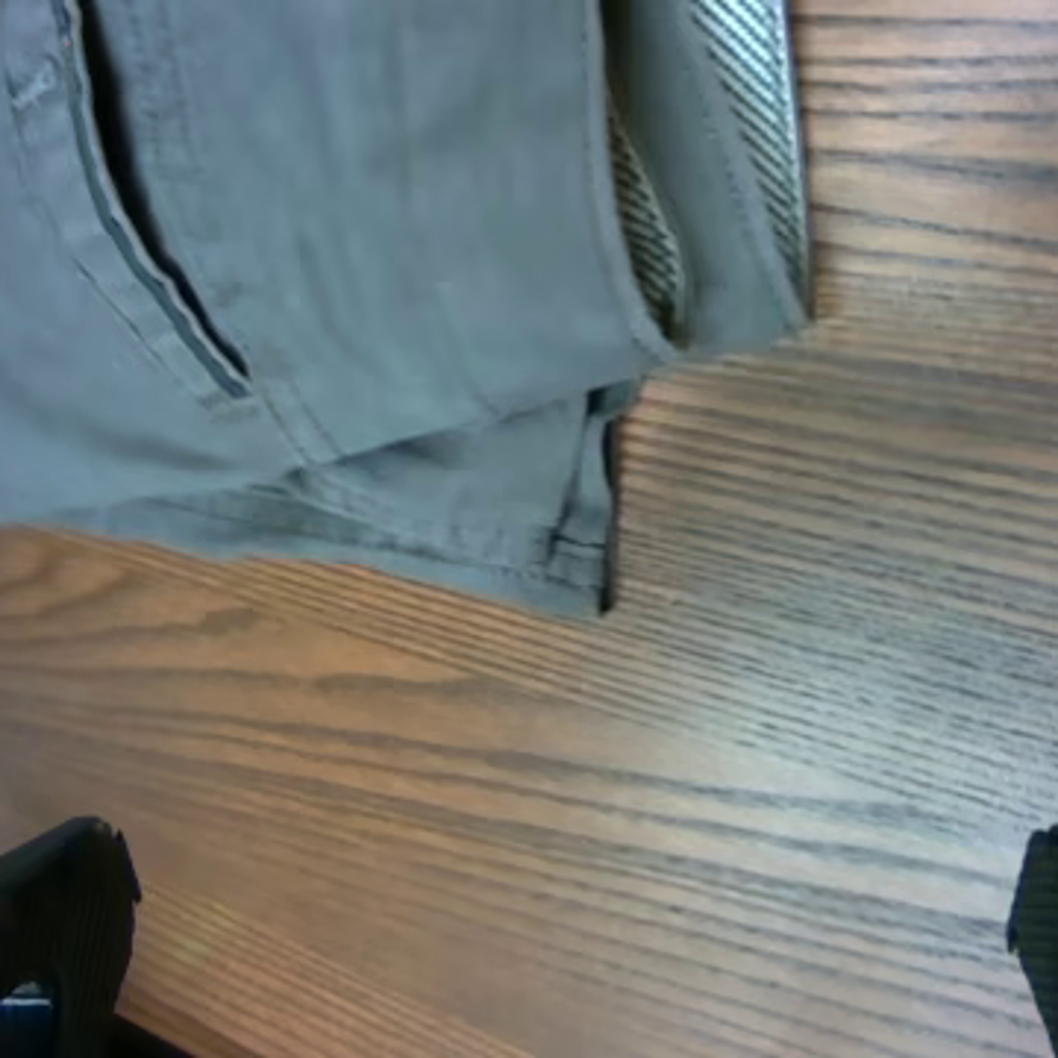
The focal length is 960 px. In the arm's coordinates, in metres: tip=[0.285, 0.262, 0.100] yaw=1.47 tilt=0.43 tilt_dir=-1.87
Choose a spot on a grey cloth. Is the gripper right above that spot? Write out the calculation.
Grey cloth: pixel (265, 260)
Spot straight below the gripper: (807, 531)
Error right in the image ≈ -0.118 m
Error up in the image ≈ 0.049 m
Image right, in the arm's axes = (cos(yaw), sin(yaw)) = (cos(1.47), sin(1.47)) = (0.101, 0.995)
Image up, in the arm's axes = (-sin(yaw), cos(yaw)) = (-0.995, 0.101)
Move = error right × image right + error up × image up = -0.118 × (0.101, 0.995) + 0.049 × (-0.995, 0.101) = (-0.061, -0.112) m
New position = tip + move = (0.285, 0.262) + (-0.061, -0.112) = (0.224, 0.150) m
Length of the move = √((-0.061)² + (-0.112)²) = 0.128 m
Lined up (within 0.02 m)? 0.128 ≥ 0.02, so no
